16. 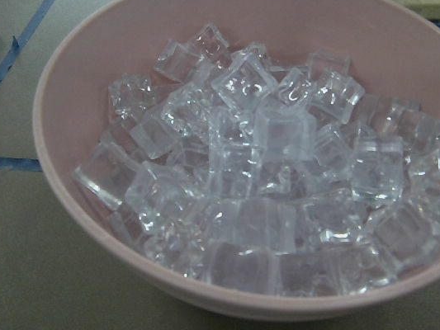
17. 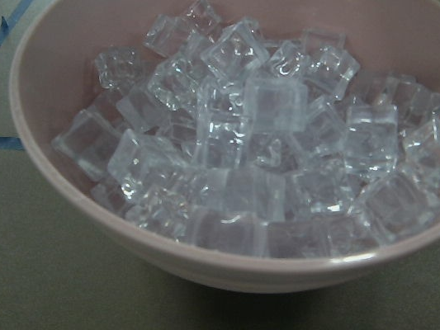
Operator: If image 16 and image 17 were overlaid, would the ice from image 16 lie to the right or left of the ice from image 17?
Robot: Right.
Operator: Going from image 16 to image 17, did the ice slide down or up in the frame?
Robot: Up.
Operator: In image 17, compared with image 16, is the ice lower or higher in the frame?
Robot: Higher.
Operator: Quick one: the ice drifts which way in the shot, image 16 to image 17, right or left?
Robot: Left.
